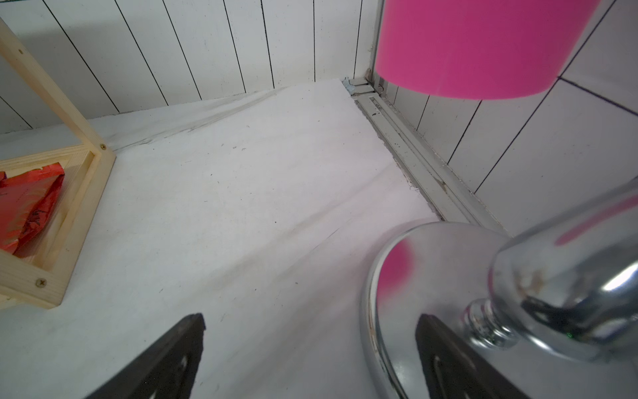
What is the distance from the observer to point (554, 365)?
122 mm

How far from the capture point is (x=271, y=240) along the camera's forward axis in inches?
8.11

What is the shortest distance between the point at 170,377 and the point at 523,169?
13.05 inches

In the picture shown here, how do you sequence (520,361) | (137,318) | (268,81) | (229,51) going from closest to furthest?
(520,361)
(137,318)
(229,51)
(268,81)

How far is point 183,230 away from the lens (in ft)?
0.705

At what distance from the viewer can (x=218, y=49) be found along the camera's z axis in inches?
13.85

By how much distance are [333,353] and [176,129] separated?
0.340 metres

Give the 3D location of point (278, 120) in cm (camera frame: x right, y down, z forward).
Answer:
(-4.8, -11.3, 33.9)

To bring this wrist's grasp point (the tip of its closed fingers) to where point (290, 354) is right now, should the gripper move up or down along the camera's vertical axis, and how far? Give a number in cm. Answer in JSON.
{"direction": "down", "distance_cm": 4.7}

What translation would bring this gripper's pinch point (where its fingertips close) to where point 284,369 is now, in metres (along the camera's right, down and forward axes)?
(-0.017, 0.053, 0.050)

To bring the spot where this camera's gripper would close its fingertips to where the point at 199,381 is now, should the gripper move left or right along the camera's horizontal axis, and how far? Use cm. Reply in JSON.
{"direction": "left", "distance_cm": 7.2}

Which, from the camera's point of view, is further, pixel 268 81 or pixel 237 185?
pixel 268 81

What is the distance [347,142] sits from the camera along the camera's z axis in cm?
29.7

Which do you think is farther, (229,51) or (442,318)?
(229,51)

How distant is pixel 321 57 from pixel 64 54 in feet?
1.236

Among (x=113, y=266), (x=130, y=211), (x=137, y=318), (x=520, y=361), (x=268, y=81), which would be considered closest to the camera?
(x=520, y=361)

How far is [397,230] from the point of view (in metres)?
0.209

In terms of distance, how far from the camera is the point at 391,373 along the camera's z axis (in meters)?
0.142

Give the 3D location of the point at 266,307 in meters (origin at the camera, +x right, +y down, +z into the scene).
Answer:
(-0.033, 0.077, 0.170)

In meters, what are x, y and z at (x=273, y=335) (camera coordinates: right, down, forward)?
(-0.026, 0.090, 0.158)

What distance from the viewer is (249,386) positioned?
0.141 m

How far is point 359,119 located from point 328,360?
28.9cm

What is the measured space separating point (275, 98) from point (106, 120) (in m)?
0.271

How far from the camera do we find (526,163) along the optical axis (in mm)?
235

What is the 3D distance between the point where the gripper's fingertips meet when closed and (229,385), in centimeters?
9.2

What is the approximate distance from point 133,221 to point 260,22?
0.312 m

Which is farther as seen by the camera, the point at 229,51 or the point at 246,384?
the point at 229,51
